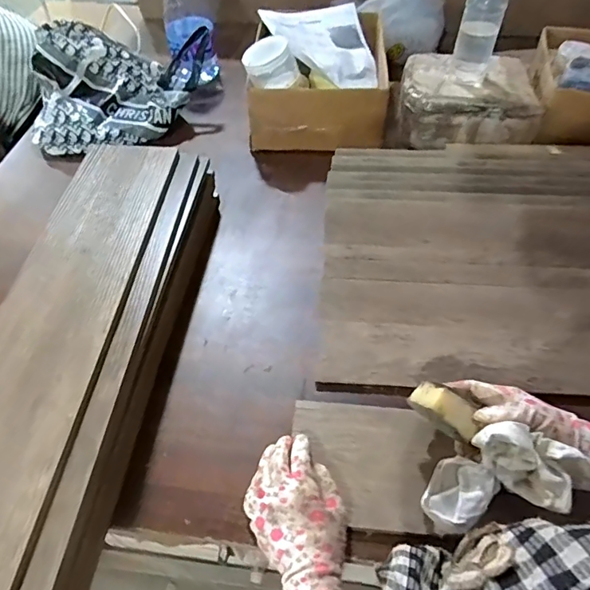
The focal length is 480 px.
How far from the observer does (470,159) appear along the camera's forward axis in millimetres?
734

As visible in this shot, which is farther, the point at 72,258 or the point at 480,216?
the point at 480,216

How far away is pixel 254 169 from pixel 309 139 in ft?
0.37

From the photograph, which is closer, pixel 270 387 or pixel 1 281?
pixel 270 387

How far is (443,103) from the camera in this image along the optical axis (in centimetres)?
80.3

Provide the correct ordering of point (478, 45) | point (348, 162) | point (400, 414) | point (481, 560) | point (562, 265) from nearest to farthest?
1. point (481, 560)
2. point (400, 414)
3. point (562, 265)
4. point (348, 162)
5. point (478, 45)

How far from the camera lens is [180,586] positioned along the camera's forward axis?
1.22 metres

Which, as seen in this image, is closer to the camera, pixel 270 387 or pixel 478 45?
pixel 270 387

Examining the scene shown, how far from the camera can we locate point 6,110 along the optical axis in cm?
123.5

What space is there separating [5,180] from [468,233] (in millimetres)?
776

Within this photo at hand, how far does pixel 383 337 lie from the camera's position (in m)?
0.61

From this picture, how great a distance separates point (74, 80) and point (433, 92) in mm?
639

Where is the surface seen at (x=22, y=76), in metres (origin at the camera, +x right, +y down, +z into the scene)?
(-0.690, -0.552, 1.221)

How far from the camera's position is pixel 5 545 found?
0.40 meters

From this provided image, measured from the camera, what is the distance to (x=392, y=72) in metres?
1.02

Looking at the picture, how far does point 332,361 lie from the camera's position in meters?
0.60

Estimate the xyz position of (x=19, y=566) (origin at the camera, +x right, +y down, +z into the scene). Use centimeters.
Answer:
(-22.7, 22.4, 39.8)

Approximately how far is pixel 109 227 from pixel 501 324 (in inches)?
20.45

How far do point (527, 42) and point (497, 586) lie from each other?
1.17 metres

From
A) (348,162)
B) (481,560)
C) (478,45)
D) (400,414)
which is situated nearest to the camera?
(481,560)

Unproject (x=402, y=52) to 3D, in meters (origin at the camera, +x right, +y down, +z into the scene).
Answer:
(0.227, -0.514, 1.020)

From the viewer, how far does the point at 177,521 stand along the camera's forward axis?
50.9cm

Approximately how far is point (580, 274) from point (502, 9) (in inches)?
17.23
